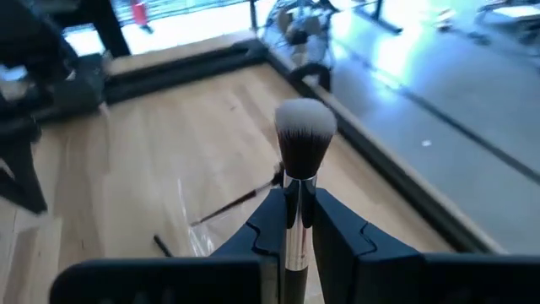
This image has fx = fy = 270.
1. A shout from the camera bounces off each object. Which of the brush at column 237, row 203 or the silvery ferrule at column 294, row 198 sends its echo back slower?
the brush
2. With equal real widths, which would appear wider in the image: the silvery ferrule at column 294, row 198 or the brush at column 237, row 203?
the silvery ferrule
